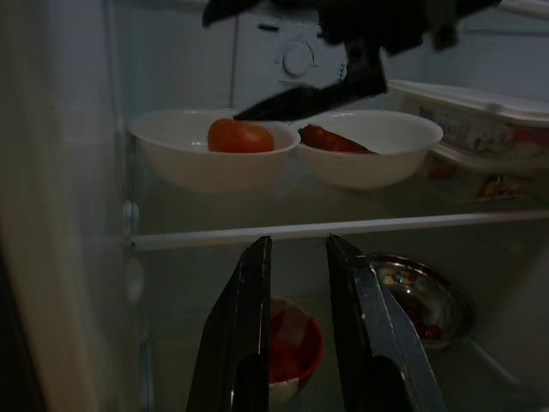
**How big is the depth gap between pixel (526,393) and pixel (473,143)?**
Around 99mm.

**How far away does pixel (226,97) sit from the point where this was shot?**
Around 489mm.

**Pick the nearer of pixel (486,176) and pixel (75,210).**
Pixel (75,210).

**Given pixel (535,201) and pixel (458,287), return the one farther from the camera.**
Pixel (458,287).

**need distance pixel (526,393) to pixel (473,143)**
Around 337mm.

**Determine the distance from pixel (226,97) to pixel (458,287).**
Around 421mm.

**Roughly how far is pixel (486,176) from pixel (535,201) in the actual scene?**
Around 104mm.

